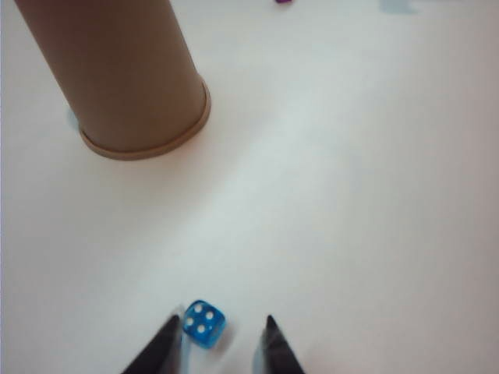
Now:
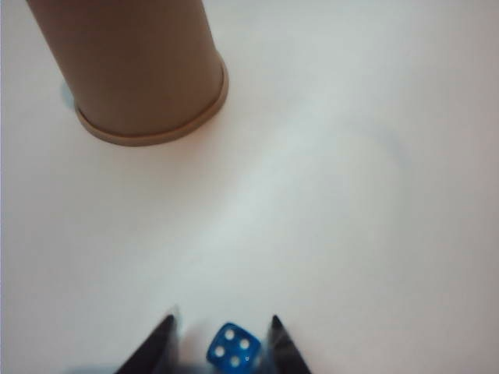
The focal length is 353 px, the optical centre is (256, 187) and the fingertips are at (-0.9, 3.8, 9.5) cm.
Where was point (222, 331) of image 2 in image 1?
[193, 307]
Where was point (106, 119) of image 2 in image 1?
[104, 138]
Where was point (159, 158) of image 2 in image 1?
[150, 170]
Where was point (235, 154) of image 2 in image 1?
[214, 166]
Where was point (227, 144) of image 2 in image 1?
[208, 157]
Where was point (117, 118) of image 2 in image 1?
[113, 137]
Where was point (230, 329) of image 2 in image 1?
[199, 305]
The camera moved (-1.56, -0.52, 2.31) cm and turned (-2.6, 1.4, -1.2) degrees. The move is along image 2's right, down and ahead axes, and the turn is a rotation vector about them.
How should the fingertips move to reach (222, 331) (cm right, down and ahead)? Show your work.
Same point in image 1: (193, 307)
Lens distortion: small
With the camera's turn undone = (193, 307) rotated by (2.6, -1.4, 1.2) degrees = (183, 288)
Shift in y = 288 - 331 = -43 px
Pixels from centre = 288 - 187 = 101 px
Depth = (focal length * move down - pixels from centre * move ahead) / shift = (353 * (-0.52) - 101 * 2.31) / (-43) = (-183.56 - 233.31) / (-43) = -416.87 / (-43) = 9.7 cm
Right of the camera = (x - centre x) * depth / focal length = (222 - 256) * 9.7 / 353 = -0.9 cm
Down from the camera = (y - centre y) * depth / focal length = (331 - 187) * 9.7 / 353 = 4.0 cm
Offset = (right, down, depth) - fingertips = (-0.9, 4.0, 9.7) - (-0.9, 3.8, 9.5) = (0.0, 0.2, 0.2) cm
Would the fingertips close on that exact spot? yes
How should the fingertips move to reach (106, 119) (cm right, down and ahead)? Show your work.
Same point in image 1: (104, 138)
Lens distortion: small
With the camera's turn undone = (104, 138) rotated by (2.6, -1.4, 1.2) degrees = (94, 118)
Shift in x = 94 - 106 = -12 px
Pixels from centre = 94 - 256 = -162 px
Depth = (focal length * move right - pixels from centre * move ahead) / shift = (353 * (-1.56) - (-162) * 2.31) / (-12) = (-550.68 - (-374.22)) / (-12) = -176.46 / (-12) = 14.7 cm
Right of the camera = (x - centre x) * depth / focal length = (106 - 256) * 14.7 / 353 = -6.2 cm
Down from the camera = (y - centre y) * depth / focal length = (119 - 187) * 14.7 / 353 = -2.8 cm
Offset = (right, down, depth) - fingertips = (-6.2, -2.8, 14.7) - (-0.9, 3.8, 9.5) = (-5.3, -6.6, 5.2) cm
Would the fingertips close on that exact spot? no
